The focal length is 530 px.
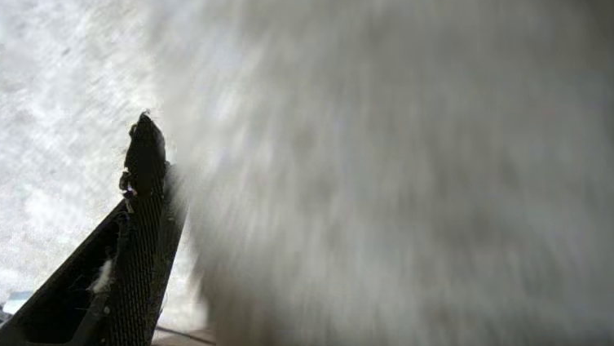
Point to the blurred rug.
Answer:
(436,157)

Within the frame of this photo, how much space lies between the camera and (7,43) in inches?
13.41

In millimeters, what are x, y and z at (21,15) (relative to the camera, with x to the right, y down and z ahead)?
(-156, -86, 314)

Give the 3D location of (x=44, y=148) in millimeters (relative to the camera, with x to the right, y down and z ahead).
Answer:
(-211, -18, 451)

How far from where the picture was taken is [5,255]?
780mm

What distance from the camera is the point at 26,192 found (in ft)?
1.792

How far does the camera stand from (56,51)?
0.332 metres

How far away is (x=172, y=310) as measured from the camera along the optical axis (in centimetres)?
81.8

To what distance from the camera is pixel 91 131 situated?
40.4 centimetres

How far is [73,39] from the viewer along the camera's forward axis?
31.8 cm

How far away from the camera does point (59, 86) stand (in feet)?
1.196
